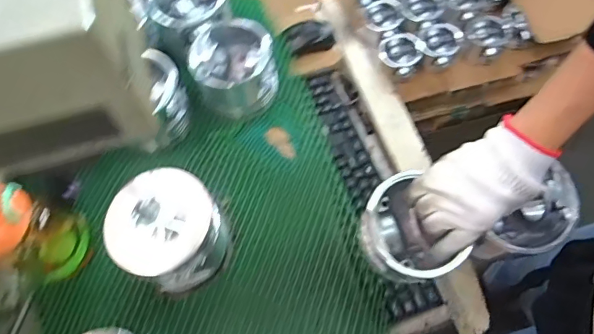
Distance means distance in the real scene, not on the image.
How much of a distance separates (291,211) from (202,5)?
0.337 meters

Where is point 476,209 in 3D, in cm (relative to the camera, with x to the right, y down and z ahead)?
(17.3, 4.1, 44.7)

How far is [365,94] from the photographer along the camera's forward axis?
30.95 inches

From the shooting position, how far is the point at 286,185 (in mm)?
653

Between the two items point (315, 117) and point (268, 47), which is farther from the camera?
point (315, 117)

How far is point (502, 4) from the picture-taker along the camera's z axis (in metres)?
1.347

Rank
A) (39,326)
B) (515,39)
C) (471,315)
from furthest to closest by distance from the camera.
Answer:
1. (515,39)
2. (471,315)
3. (39,326)

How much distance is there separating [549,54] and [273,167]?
107.3 centimetres

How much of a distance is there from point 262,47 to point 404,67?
732mm

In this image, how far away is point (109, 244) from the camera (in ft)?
1.605

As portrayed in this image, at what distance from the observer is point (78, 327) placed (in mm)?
590

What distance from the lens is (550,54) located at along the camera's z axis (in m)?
1.334

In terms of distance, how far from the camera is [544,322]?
1.575 feet

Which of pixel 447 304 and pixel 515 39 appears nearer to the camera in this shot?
pixel 447 304

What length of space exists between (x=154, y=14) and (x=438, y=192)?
48.0 cm

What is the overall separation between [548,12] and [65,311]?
60.09 inches

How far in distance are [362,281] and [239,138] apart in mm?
267

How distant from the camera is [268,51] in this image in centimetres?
64.9

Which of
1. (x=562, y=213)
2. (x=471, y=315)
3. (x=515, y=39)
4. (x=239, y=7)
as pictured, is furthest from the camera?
(x=515, y=39)

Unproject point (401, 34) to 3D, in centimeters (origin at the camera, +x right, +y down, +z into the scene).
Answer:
(29.9, -37.9, 132.5)

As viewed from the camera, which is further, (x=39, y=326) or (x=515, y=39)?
(x=515, y=39)

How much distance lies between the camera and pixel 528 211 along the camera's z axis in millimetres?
524

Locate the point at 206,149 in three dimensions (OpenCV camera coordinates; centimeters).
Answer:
(-13.0, -2.5, 66.7)
